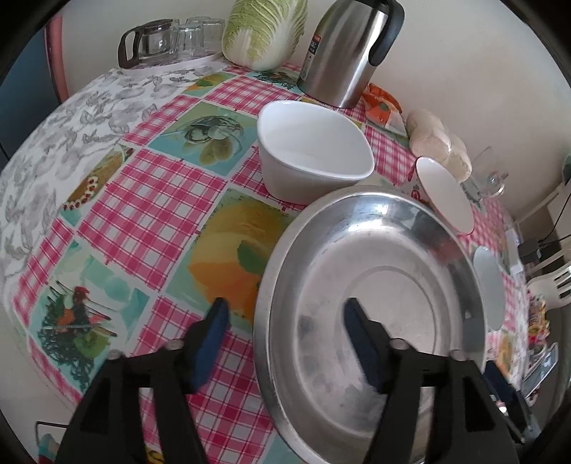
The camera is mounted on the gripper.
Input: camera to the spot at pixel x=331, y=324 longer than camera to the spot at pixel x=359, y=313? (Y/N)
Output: Y.
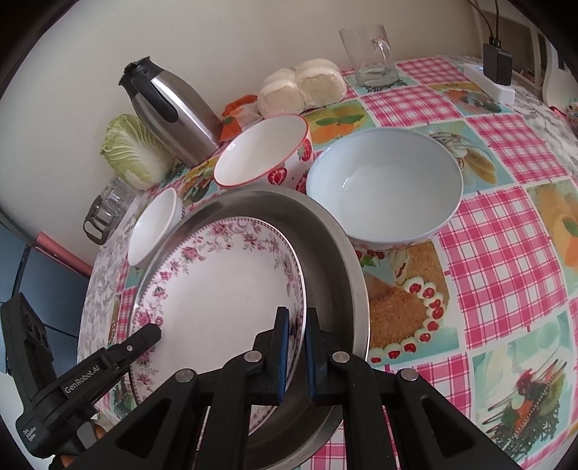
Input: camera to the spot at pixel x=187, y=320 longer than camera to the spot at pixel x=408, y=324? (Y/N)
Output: Y.
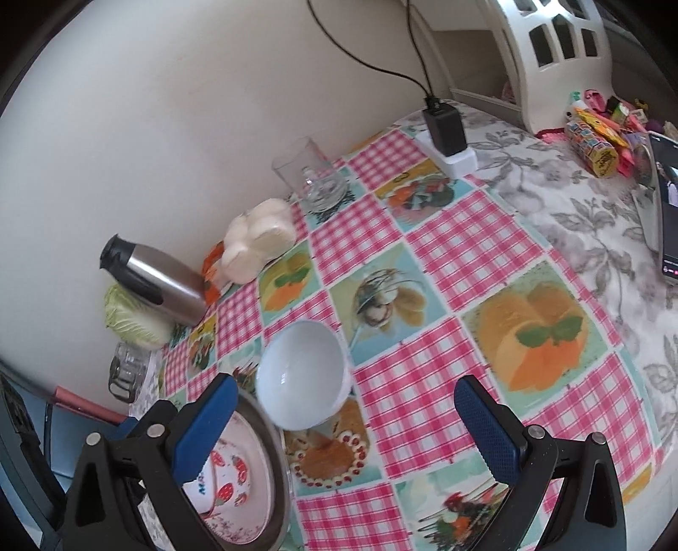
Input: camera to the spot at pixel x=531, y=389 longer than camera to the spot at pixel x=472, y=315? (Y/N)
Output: N.
